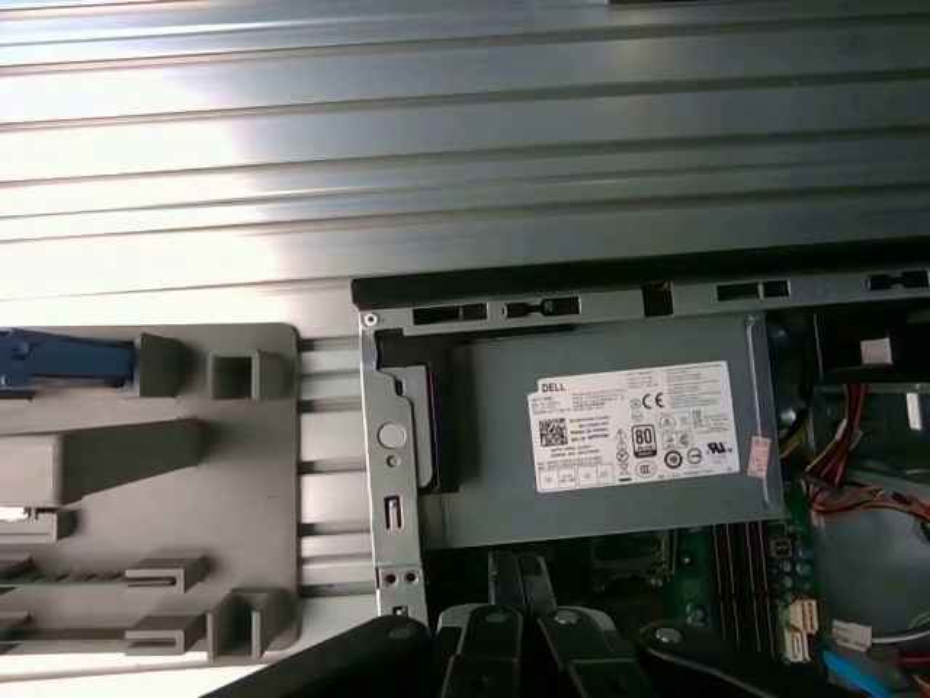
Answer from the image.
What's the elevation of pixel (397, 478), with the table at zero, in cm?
Its height is 17.0cm.

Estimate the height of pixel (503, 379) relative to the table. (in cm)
Its height is 15.6cm.

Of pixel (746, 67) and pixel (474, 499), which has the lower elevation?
It's pixel (746, 67).

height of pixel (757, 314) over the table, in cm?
Its height is 15.5cm.

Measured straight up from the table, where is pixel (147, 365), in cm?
It's 3.7cm up.

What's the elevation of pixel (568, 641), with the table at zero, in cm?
It's 26.2cm up.

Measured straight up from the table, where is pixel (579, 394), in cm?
It's 15.5cm up.

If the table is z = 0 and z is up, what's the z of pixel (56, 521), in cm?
Its height is 1.7cm.

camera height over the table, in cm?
The camera is at 37.3cm.

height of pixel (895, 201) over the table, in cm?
It's 0.0cm up.

